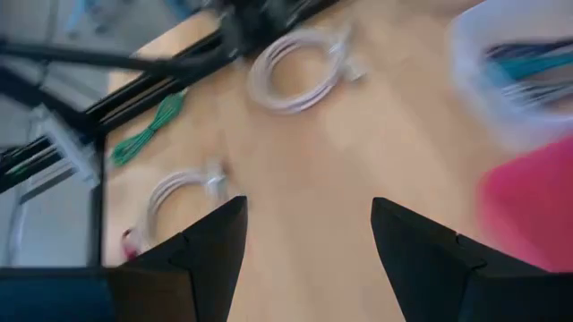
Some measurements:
The surface at (187, 68) — depth? No need to be exact.
49 cm.

Locate a coil and estimate the distance from the camera (cm).
(300, 68), 44 cm

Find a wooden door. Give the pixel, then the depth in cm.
No wooden door visible.

